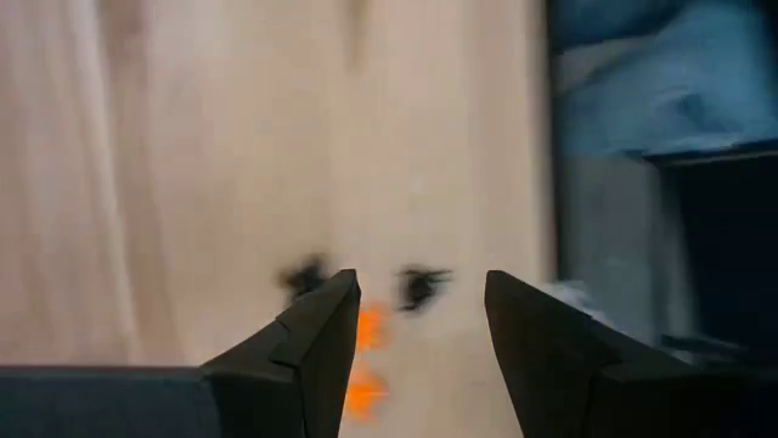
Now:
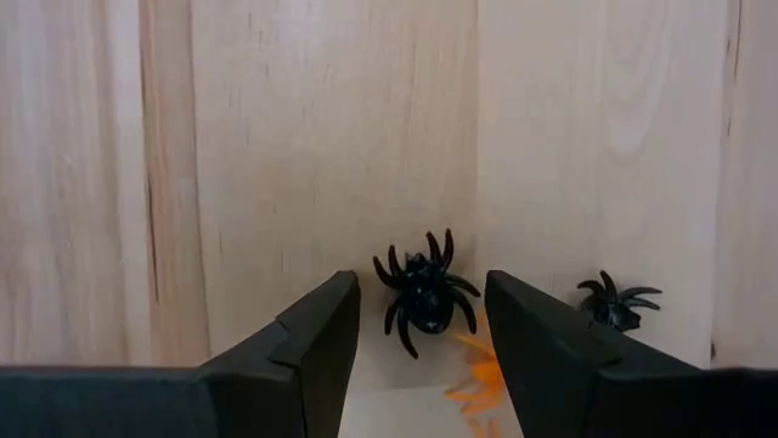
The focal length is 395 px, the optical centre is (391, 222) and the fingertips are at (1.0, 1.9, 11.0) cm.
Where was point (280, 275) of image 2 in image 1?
[221, 279]
